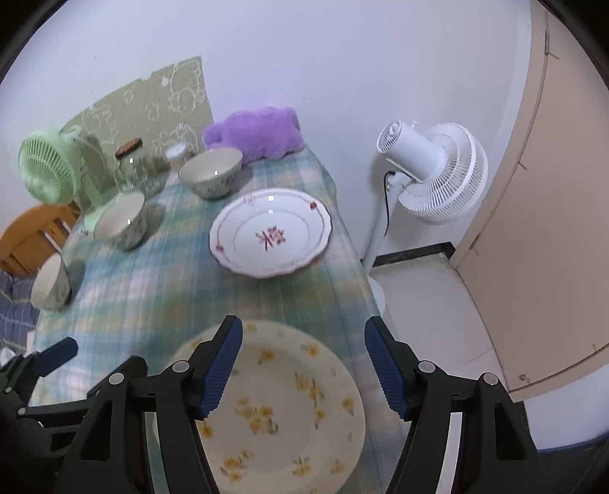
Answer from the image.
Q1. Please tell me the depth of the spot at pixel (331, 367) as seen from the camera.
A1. Maybe 0.202 m.

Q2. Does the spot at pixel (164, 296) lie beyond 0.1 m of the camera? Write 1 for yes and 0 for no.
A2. 1

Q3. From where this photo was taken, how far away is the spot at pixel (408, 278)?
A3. The camera is 1.134 m from the spot at pixel (408, 278).

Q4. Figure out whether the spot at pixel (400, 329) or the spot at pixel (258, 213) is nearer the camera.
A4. Pretty sure it's the spot at pixel (258, 213).

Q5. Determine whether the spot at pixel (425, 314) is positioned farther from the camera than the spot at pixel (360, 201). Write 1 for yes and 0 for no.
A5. 1

